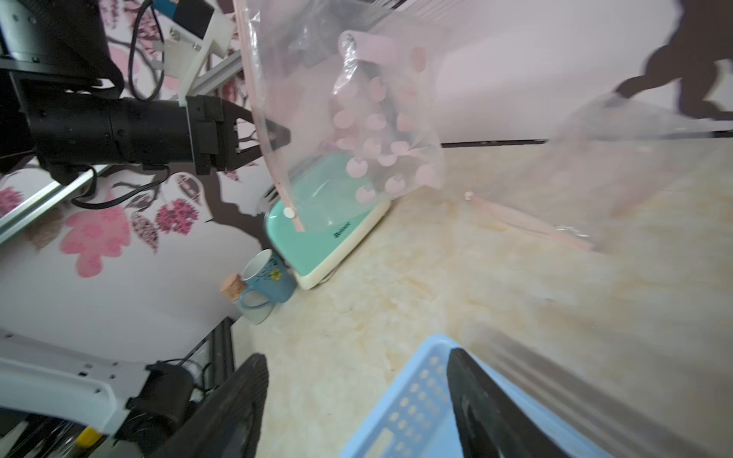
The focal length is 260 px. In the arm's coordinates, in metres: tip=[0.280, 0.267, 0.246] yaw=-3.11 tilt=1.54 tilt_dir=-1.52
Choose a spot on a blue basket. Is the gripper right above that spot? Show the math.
Blue basket: at (416, 404)
Where the gripper would land: below the picture
Gap right in the picture ≈ -0.042 m
Gap up in the picture ≈ 0.080 m
Picture right, in the arm's axes = (cos(yaw), sin(yaw)) = (cos(-3.11), sin(-3.11)) = (-1.000, -0.032)
Picture up, in the arm's axes = (-sin(yaw), cos(yaw)) = (0.032, -1.000)
Move = gap right × picture right + gap up × picture up = -0.042 × (-1.000, -0.032) + 0.080 × (0.032, -1.000) = (0.045, -0.079) m
Goal = tip + move = (0.280, 0.267) + (0.045, -0.079) = (0.325, 0.188) m
Length of the move = √(0.045² + (-0.079)²) = 0.091 m
Lined up (within 0.02 m)? 0.091 ≥ 0.02, so no
